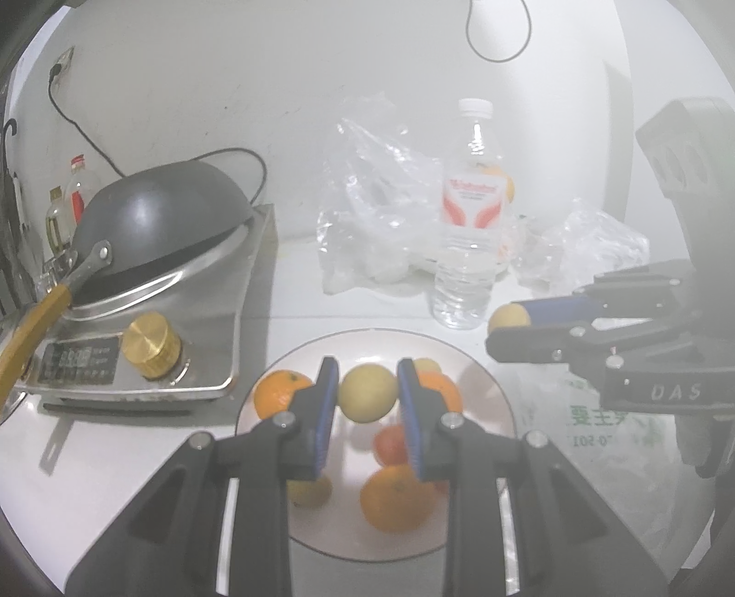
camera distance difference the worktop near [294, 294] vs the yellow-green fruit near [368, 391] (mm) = 251
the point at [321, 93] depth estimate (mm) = 419
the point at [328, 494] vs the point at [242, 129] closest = point at [328, 494]
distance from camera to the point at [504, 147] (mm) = 523
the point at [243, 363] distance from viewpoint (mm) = 245
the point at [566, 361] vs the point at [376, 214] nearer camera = point at [566, 361]
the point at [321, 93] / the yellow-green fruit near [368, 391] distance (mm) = 527
